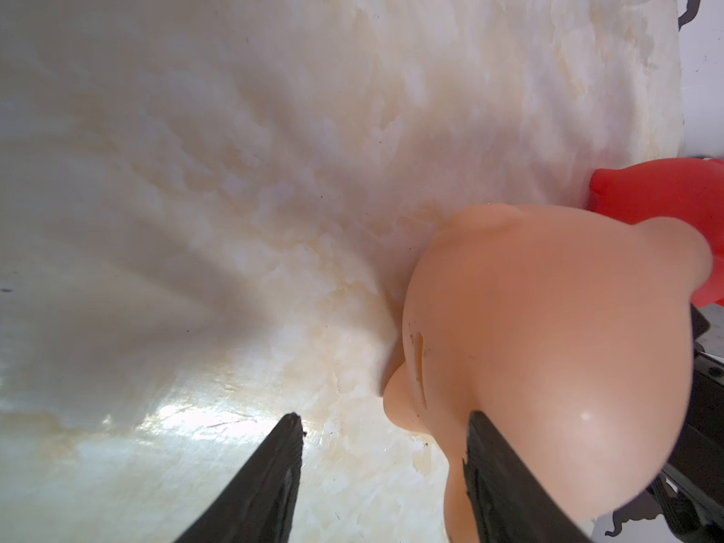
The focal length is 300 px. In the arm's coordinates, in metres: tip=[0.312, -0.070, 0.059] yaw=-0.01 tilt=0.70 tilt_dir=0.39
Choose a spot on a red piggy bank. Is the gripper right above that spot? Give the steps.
Red piggy bank: pixel (698, 191)
Going straight down, the gripper lands at: (314, 365)
Gap right in the picture ≈ 0.259 m
Gap up in the picture ≈ 0.068 m
Picture right, in the arm's axes = (cos(yaw), sin(yaw)) = (cos(-0.01), sin(-0.01)) = (1.000, -0.010)
Picture up, in the arm's axes = (-sin(yaw), cos(yaw)) = (0.010, 1.000)
Move = gap right × picture right + gap up × picture up = 0.259 × (1.000, -0.010) + 0.068 × (0.010, 1.000) = (0.260, 0.065) m
Target = tip + move = (0.312, -0.070) + (0.260, 0.065) = (0.572, -0.005) m
Length of the move = √(0.260² + 0.065²) = 0.268 m
Lined up (within 0.02 m)? 0.268 ≥ 0.02, so no
